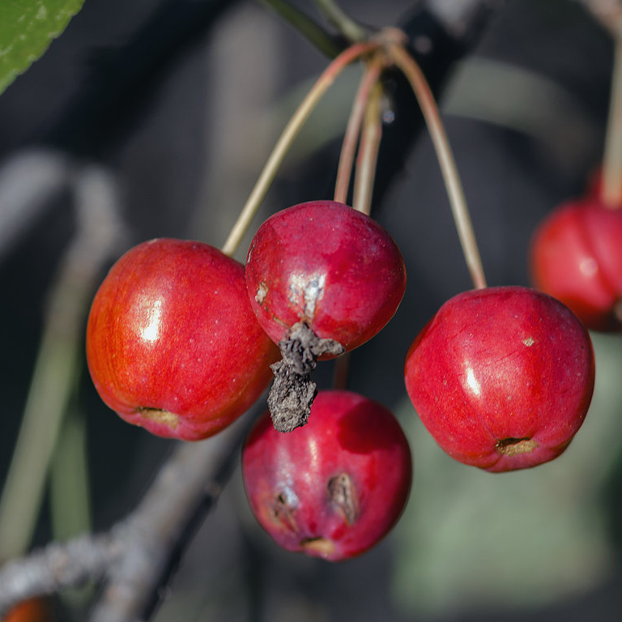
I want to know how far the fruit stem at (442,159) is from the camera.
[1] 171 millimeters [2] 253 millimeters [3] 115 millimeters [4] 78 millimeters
[4] 78 millimeters
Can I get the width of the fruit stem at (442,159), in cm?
0.1 centimeters.
